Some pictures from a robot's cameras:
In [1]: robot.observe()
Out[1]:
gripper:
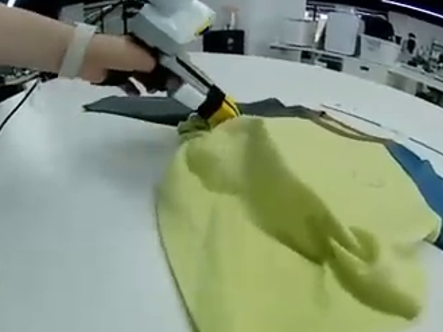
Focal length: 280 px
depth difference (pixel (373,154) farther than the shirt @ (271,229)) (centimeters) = 12.5
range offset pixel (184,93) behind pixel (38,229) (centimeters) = 8.2
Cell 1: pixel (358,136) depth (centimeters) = 35.8
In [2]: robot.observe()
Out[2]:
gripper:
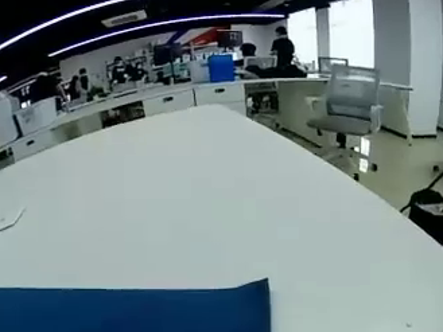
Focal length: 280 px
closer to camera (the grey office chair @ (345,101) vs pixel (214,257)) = pixel (214,257)
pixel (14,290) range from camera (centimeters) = 18.5
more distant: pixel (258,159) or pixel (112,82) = pixel (112,82)
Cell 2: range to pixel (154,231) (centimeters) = 23.9
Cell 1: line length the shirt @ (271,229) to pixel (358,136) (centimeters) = 24.5
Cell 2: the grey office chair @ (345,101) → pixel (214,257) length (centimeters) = 245.0
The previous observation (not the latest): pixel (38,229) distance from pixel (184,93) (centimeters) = 19.0
